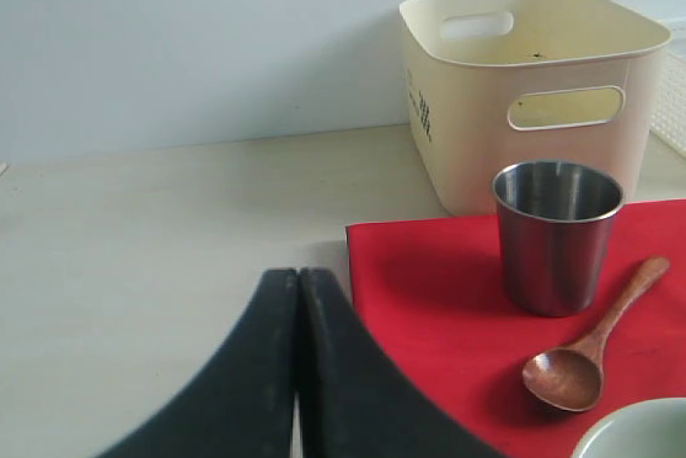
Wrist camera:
Is the cup closest to the right or left edge of the photo?
right
If a marble started at the cup and rolled straight toward the right edge of the photo, would it cross the photo's centre line?
no
